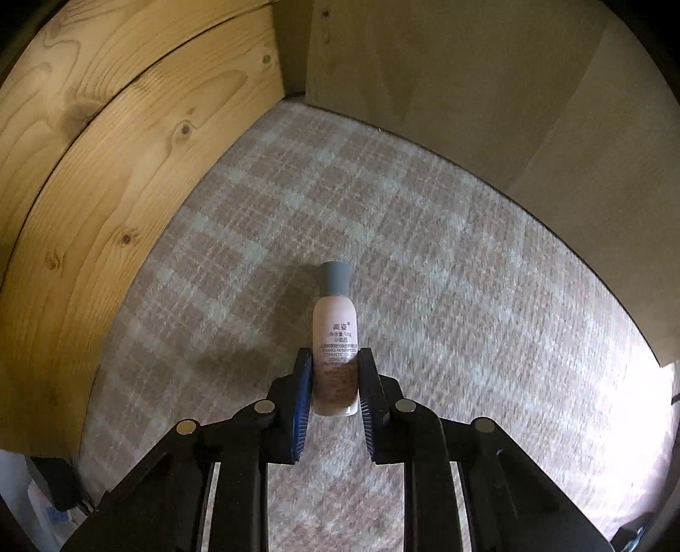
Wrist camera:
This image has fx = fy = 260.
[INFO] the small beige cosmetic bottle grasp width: 2 cm
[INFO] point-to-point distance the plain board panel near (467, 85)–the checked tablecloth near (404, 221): 9 cm
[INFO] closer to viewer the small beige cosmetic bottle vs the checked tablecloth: the small beige cosmetic bottle
